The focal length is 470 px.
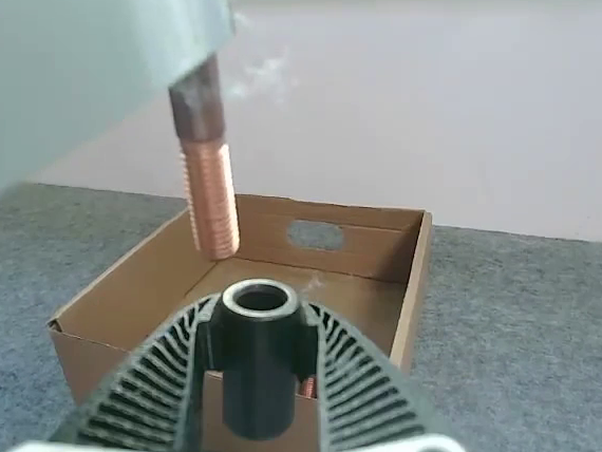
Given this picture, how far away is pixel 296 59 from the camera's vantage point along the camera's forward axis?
17.49 inches

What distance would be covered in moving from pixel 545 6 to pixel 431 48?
0.286 ft

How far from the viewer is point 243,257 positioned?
436 millimetres

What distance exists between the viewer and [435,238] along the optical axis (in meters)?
0.47

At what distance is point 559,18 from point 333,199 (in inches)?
9.90

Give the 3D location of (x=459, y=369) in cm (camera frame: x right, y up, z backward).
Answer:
(10.3, -9.3, -30.8)

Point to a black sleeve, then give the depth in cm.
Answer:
(257, 363), 11.0 cm

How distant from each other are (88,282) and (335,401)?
394 mm

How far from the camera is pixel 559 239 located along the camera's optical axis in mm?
451

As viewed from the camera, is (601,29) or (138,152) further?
(138,152)

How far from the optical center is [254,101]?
482mm

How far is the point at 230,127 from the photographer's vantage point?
50.5 cm

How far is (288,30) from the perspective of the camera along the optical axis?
0.43 meters

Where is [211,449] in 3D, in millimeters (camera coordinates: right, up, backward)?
(-48, -120, -259)

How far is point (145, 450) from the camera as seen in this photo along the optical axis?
76 millimetres

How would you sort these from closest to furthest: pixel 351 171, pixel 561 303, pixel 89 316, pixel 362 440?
pixel 362 440 → pixel 89 316 → pixel 561 303 → pixel 351 171

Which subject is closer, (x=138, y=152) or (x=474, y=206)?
(x=474, y=206)

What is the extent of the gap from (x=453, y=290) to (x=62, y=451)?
0.35 m
